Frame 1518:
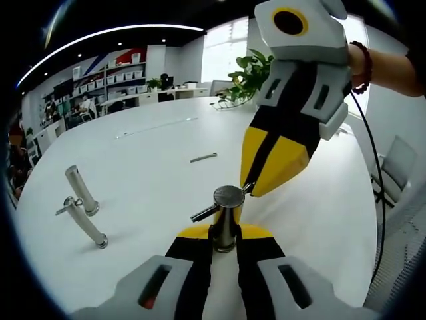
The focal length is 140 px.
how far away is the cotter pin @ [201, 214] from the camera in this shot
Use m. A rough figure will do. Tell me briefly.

Looks like 0.08 m.

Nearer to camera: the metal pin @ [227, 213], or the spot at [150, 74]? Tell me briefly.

the metal pin @ [227, 213]

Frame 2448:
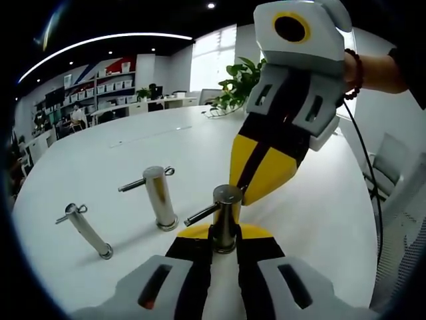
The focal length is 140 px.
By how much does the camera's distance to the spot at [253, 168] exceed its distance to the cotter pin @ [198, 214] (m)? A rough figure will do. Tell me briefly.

Roughly 0.03 m.

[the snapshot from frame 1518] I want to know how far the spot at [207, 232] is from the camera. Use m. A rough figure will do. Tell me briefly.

Looks like 0.09 m.

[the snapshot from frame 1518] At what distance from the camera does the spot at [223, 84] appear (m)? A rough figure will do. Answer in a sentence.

It's 1.89 m away.

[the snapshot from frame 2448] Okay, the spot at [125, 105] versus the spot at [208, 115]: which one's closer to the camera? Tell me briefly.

Looks like the spot at [208, 115].

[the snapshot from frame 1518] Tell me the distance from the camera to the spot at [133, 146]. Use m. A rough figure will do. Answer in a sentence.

The camera is 0.28 m from the spot at [133, 146].

